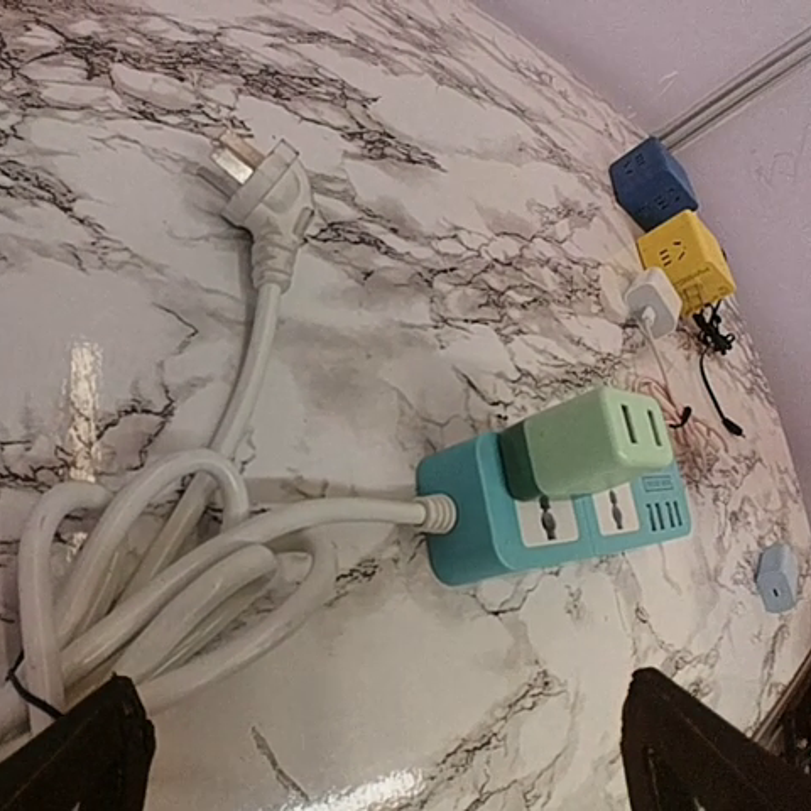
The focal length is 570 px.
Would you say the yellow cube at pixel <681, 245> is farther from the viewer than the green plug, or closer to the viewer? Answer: farther
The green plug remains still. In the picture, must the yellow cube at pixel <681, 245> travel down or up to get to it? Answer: down
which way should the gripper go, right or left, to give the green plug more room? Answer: left
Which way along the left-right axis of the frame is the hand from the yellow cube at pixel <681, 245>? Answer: left
